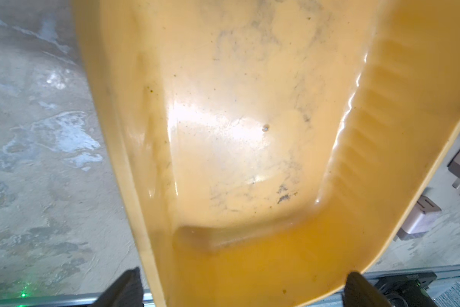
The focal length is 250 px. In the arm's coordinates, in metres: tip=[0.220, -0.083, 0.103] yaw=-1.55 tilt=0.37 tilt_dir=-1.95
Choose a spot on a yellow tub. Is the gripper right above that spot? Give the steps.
Yellow tub: at (293, 53)
Going straight down, the gripper lands at: (202, 147)
Offset right in the image ≈ 0.058 m
Offset up in the image ≈ 0.051 m
Image right, in the arm's axes = (cos(yaw), sin(yaw)) = (cos(-1.55), sin(-1.55)) = (0.021, -1.000)
Image up, in the arm's axes = (-sin(yaw), cos(yaw)) = (1.000, 0.021)
Move = offset right × image right + offset up × image up = 0.058 × (0.021, -1.000) + 0.051 × (1.000, 0.021) = (0.052, -0.057) m
Target = tip + move = (0.220, -0.083) + (0.052, -0.057) = (0.272, -0.140) m
Distance to move = √(0.052² + (-0.057)²) = 0.077 m
Lined up (within 0.02 m)? 0.077 ≥ 0.02, so no
